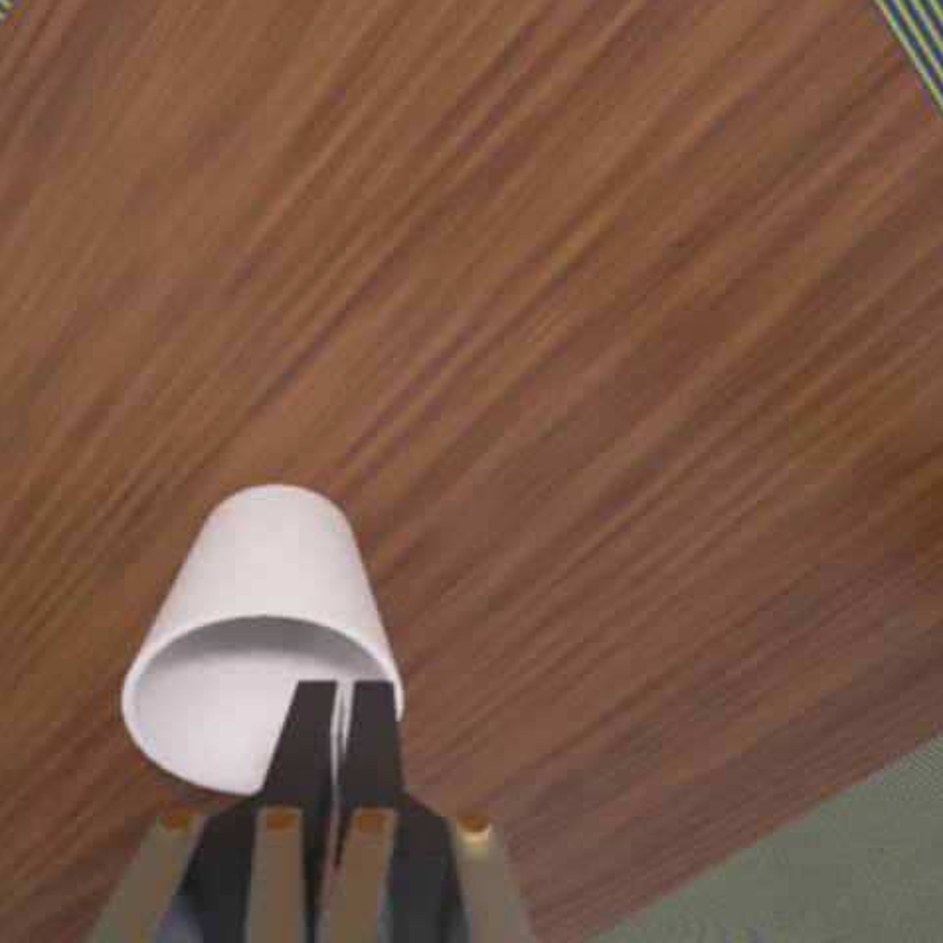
Up or down, and how much, to bring the fingers in line with the spot at (208, 728) in the wrist camera picture? (in inches)
Down by 3 inches
Determine the axial distance between the fingertips and the cup. (in inches)
5 inches
left or right for the spot at (487, 305)
Right
To aim at the spot at (487, 305), must I shift up or down in what my camera sees?
Up
What side-to-side motion aligns the claw with the cup? (in inches)
Left by 2 inches
